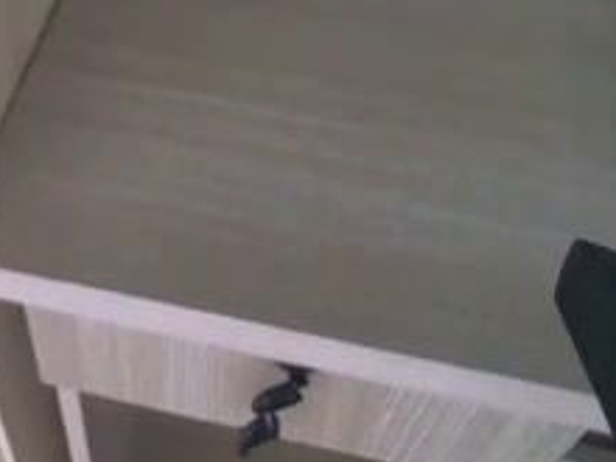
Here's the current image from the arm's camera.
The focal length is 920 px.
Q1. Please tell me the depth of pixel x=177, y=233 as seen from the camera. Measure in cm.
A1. about 41.4 centimetres

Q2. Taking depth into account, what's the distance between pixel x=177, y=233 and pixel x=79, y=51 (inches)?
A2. about 4.8 inches

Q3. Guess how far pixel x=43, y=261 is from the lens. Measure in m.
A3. about 0.394 metres

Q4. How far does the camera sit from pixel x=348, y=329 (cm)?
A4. about 40.1 centimetres

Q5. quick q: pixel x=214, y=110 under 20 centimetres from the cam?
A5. no

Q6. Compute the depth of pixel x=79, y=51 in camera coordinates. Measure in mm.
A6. about 466 millimetres

